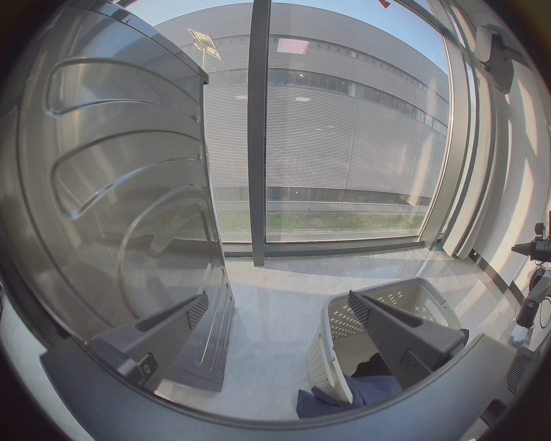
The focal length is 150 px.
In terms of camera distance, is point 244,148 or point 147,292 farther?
point 244,148

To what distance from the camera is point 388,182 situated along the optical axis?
82.1 cm

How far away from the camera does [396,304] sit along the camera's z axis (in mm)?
374

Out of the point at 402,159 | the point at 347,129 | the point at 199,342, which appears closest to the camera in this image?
the point at 199,342

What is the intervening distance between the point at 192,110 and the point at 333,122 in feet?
2.257

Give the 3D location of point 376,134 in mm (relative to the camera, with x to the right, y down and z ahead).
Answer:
(577, -491, 678)

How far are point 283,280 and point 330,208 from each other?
1.657 feet

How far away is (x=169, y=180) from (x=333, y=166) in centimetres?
78.4

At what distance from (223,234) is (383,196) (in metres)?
1.089

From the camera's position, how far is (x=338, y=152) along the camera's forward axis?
28.77 inches

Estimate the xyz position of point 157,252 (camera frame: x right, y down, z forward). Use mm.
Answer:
(-162, 45, 172)

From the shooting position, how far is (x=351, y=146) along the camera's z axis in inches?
28.09

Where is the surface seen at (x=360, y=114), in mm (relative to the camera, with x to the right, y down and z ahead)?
(455, -568, 627)

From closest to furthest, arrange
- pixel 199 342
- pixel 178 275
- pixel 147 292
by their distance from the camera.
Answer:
pixel 147 292, pixel 178 275, pixel 199 342

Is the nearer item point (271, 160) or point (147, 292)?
point (147, 292)

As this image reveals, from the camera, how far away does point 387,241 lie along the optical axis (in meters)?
1.014

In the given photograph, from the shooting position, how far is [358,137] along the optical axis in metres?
0.689

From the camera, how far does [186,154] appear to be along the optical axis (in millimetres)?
239

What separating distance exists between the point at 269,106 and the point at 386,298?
894mm

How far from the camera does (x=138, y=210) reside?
13.7cm

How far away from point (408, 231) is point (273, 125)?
135.7 cm

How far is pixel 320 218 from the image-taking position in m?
0.918

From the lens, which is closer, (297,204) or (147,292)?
(147,292)
